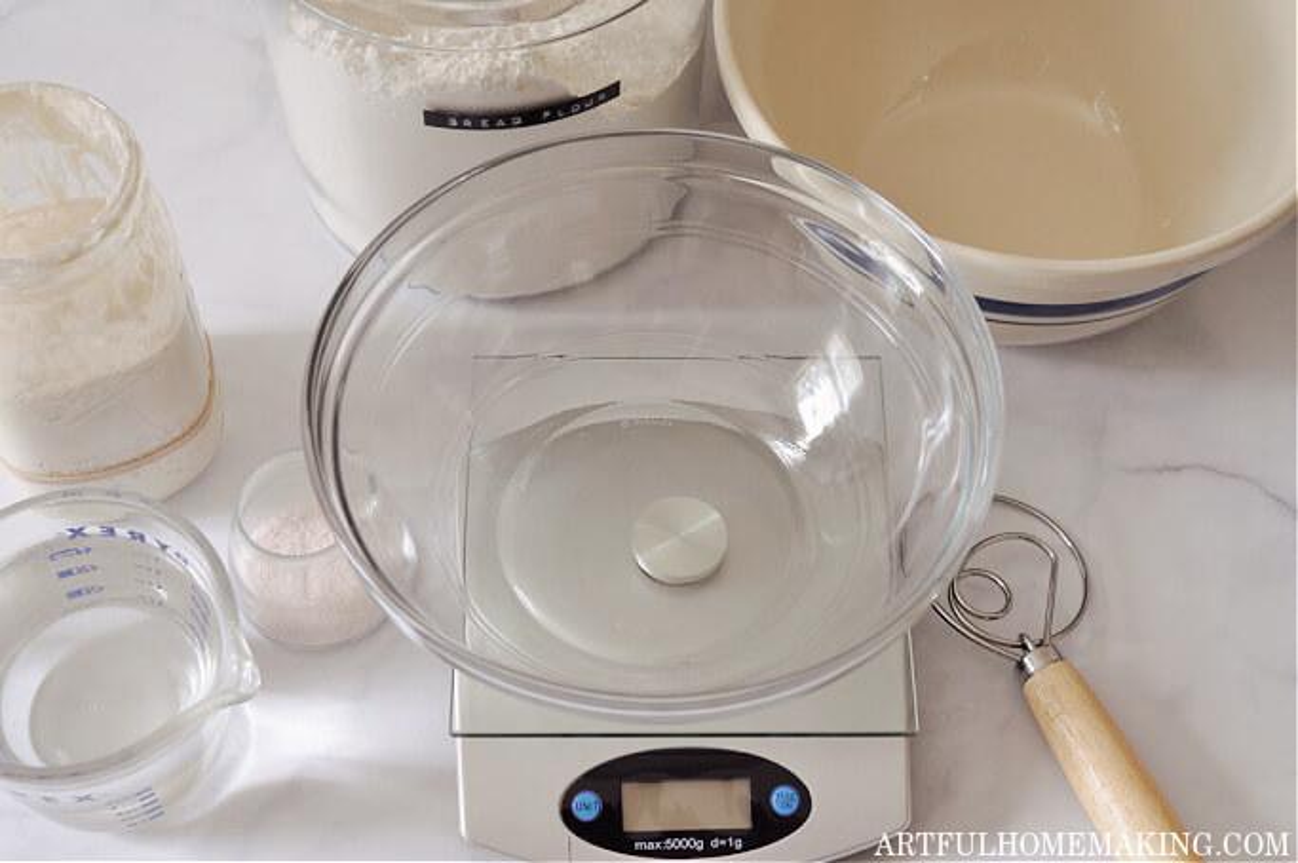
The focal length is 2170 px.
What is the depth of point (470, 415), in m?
0.794
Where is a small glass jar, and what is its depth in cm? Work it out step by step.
Position in the image: (295, 563)
Opposite edges: (255, 470), (329, 645)
Span in the image = √((329 - 255)² + (645 - 470)²) = 190 px
Actual span ≈ 7.1 cm
Depth = focal length × actual span / span in the image = 2170 × 7.1 / 190 = 81.1 cm
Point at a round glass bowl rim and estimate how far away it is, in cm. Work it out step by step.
Position in the image: (605, 700)
Opposite edges: (308, 449), (998, 466)
Span in the image = √((998 - 308)² + (466 - 449)²) = 690 px
Actual span ≈ 22.3 cm
Depth = focal length × actual span / span in the image = 2170 × 22.3 / 690 = 70.1 cm
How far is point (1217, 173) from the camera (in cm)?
90.1
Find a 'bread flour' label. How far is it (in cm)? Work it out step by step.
Position in the image: (523, 113)
Opposite edges: (424, 124), (620, 94)
Span in the image = √((620 - 424)² + (124 - 94)²) = 198 px
Actual span ≈ 7.3 cm
Depth = focal length × actual span / span in the image = 2170 × 7.3 / 198 = 80.0 cm
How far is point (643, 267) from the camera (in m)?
0.815
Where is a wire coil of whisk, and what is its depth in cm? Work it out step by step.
Position in the image: (973, 614)
Opposite edges: (968, 637), (1065, 531)
Span in the image = √((1065 - 968)² + (637 - 531)²) = 144 px
Actual span ≈ 5.4 cm
Depth = focal length × actual span / span in the image = 2170 × 5.4 / 144 = 81.4 cm
